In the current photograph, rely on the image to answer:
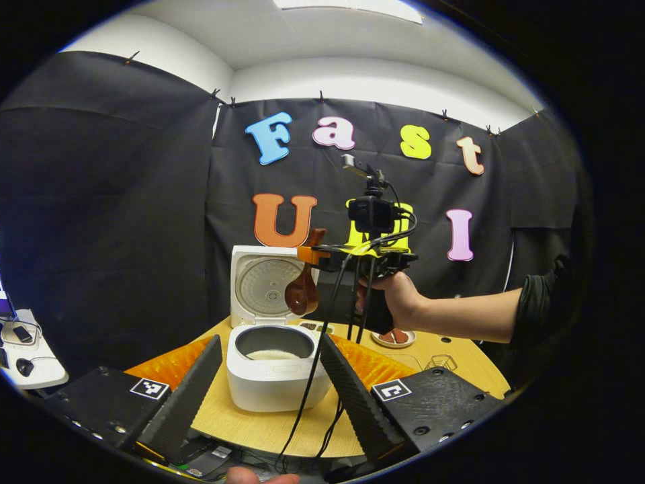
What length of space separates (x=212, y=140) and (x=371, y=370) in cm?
123.9

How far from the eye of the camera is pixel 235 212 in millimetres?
971

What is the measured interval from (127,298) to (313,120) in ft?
4.21

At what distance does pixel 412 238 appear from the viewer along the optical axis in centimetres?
96.9

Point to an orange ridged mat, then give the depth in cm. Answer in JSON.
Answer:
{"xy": [173, 363], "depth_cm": 7.9}

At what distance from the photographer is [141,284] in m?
0.61

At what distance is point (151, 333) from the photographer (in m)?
0.62

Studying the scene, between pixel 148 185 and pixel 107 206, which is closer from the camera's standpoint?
pixel 107 206

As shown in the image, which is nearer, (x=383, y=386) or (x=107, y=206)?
(x=383, y=386)

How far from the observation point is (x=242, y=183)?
973 millimetres

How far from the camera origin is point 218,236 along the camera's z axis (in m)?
0.96

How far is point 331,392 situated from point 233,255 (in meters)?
0.45

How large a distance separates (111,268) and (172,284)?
0.31 metres

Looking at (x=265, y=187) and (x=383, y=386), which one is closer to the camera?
(x=383, y=386)

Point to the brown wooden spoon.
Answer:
[304, 285]

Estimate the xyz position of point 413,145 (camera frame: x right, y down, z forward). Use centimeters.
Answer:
(50.3, -55.8, 94.5)

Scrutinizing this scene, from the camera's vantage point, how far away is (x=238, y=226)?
975 mm

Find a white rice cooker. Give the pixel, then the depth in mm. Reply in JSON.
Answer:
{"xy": [272, 376], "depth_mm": 272}

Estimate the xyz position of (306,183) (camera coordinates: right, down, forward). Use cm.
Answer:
(-7.1, -31.8, 98.6)

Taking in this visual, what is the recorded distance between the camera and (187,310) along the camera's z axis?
0.84 m
